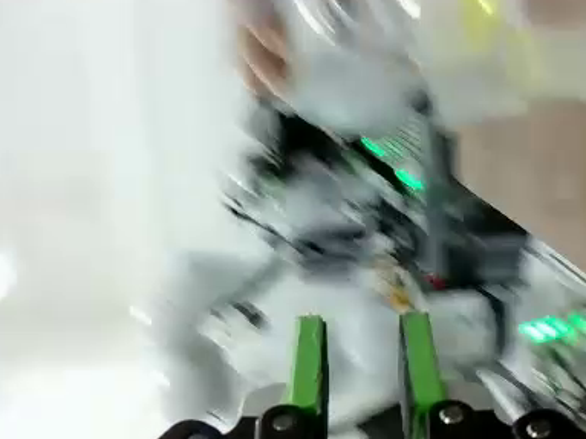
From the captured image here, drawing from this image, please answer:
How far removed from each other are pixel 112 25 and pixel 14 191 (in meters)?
1.713

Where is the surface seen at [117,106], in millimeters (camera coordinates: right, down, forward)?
(-1495, -942, 4469)

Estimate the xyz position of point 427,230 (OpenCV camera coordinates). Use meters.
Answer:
(0.486, 0.040, 1.968)

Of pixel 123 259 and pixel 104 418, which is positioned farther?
pixel 123 259

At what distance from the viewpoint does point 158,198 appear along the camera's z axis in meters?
4.816

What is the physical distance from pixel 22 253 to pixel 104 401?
5.737 feet

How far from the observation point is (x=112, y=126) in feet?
14.839

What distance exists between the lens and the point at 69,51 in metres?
4.221

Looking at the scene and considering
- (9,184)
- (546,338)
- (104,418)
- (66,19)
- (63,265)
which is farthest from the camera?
(63,265)

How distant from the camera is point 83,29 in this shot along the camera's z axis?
4.177 meters

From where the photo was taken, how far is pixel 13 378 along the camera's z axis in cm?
405.4

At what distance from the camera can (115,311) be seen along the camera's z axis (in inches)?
200.49

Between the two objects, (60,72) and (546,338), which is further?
(60,72)

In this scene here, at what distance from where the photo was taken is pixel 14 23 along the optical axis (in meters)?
4.047

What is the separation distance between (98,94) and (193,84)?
815 millimetres

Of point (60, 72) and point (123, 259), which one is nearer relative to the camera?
point (60, 72)

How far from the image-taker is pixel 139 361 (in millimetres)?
4438

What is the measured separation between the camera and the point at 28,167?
450.8 centimetres

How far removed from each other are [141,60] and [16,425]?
303.9cm

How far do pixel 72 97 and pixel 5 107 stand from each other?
0.631 metres

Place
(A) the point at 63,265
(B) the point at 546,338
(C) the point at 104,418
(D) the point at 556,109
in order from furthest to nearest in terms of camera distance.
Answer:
(A) the point at 63,265
(C) the point at 104,418
(B) the point at 546,338
(D) the point at 556,109

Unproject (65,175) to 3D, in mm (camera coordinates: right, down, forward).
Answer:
(-2009, -377, 4600)

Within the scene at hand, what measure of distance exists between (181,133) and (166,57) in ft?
2.186
